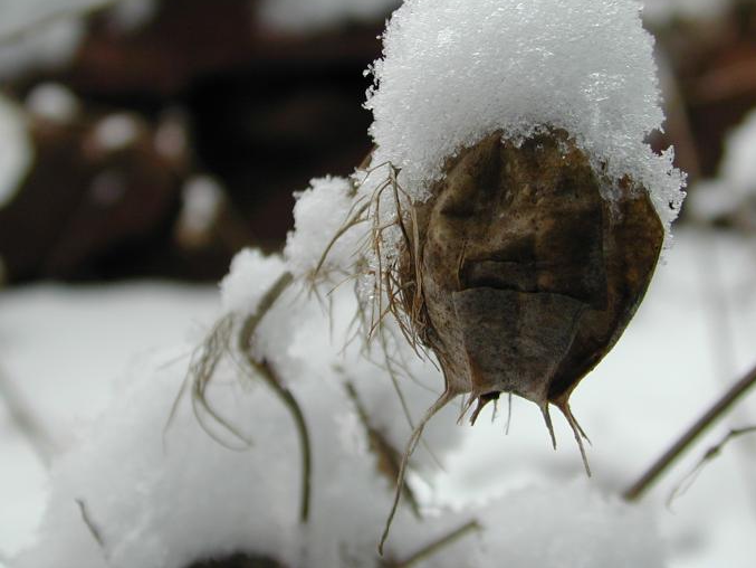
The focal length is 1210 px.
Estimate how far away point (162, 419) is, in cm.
13.4
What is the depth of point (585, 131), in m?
0.104
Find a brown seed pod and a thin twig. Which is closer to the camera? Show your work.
Brown seed pod: pixel (523, 271), depth ≈ 10.2 cm
Thin twig: pixel (277, 384), depth ≈ 12.7 cm
Depths: 10.2 < 12.7
Closer to the camera: brown seed pod
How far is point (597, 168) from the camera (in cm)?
10.4
